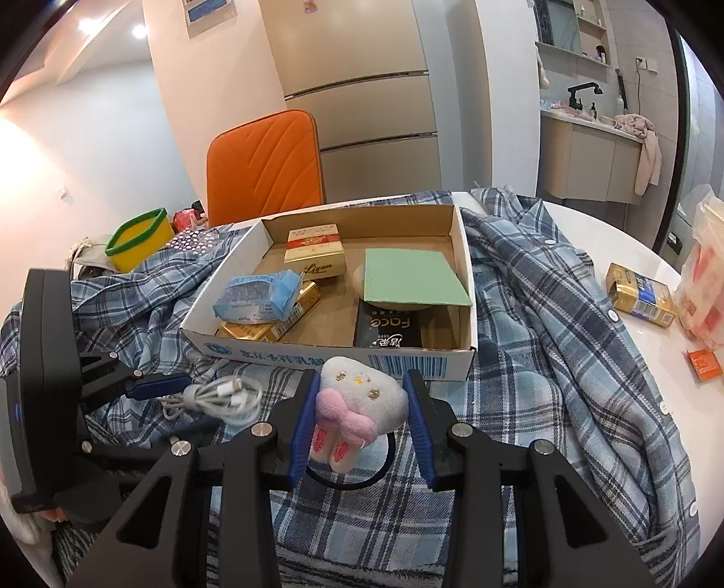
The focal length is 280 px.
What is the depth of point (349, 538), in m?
0.113
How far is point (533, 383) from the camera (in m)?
0.153
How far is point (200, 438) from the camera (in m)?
0.167
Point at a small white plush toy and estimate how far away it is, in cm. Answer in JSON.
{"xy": [360, 403], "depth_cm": 10.4}
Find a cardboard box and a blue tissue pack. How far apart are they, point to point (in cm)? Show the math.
Cardboard box: pixel (322, 335), depth ≈ 23.2 cm
Blue tissue pack: pixel (250, 299), depth ≈ 21.4 cm
Gap across the image ≈ 6.6 cm
Depth gap = 23.2 - 21.4 = 1.8 cm
Total distance = √(gap across the image² + depth gap²) = √(6.6² + 1.8²) = 6.8 cm
